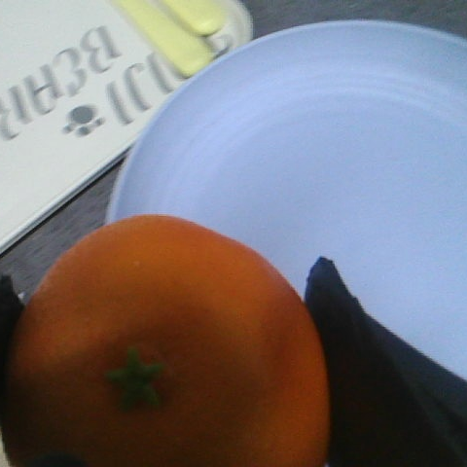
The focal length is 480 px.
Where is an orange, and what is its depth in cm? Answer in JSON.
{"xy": [164, 349], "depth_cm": 8.4}
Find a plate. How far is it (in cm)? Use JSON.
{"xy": [331, 140], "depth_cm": 24.8}
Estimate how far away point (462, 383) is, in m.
0.072
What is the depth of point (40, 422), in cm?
8.5
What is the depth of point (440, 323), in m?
0.208
